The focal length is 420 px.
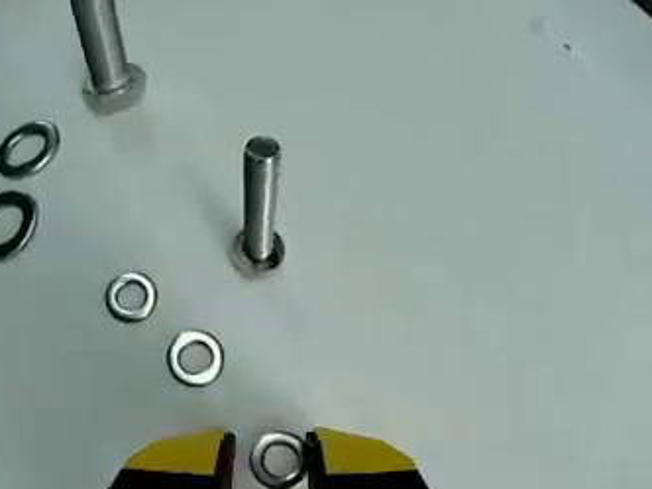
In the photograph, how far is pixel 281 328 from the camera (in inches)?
5.52

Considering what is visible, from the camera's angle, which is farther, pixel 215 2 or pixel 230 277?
pixel 215 2

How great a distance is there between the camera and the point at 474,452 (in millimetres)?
129

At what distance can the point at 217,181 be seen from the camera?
0.545 feet

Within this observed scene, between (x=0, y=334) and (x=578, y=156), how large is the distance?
0.315m

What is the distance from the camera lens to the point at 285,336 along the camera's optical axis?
0.456 feet

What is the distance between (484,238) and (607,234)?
94mm

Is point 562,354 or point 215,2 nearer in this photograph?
point 562,354

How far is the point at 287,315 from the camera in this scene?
143mm

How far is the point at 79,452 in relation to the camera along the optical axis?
10.5 cm

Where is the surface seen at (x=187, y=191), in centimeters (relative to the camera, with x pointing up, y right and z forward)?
(2.2, -5.6, 16.1)

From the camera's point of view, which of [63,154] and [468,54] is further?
[468,54]

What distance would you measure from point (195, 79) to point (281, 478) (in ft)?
0.618

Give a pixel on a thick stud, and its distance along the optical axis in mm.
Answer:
(99, 32), 142 mm

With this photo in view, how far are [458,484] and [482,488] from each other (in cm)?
1.0

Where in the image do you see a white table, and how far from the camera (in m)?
[539, 173], 0.206 m

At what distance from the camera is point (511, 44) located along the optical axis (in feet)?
0.923

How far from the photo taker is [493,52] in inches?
10.47

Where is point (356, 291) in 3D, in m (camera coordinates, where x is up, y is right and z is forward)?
(-0.017, 0.011, 0.152)

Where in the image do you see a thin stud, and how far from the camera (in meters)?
(262, 197), 0.114 meters
